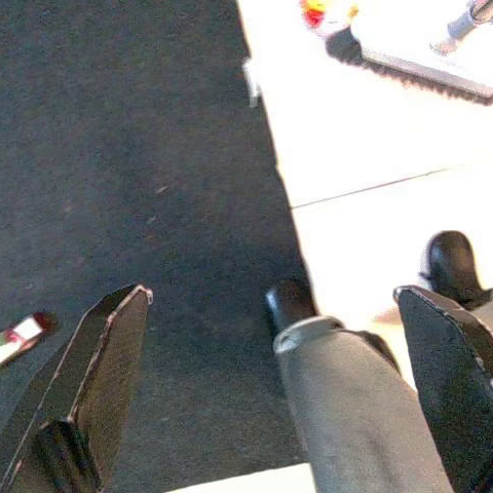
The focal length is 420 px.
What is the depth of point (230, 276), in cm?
68.2
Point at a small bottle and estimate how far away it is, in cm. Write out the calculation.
Location: (4, 346)
Endpoints: (1, 331), (16, 356)
Size in the image = √((16 − 1)² + (356 − 331)²) = 29 px
Real size ≈ 4.6 cm
Distance from the camera = focal length × real size / size in the image = 420 × 4.6 / 29 = 66.6 cm
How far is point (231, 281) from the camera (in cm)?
68.2
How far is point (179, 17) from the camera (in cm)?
69.2
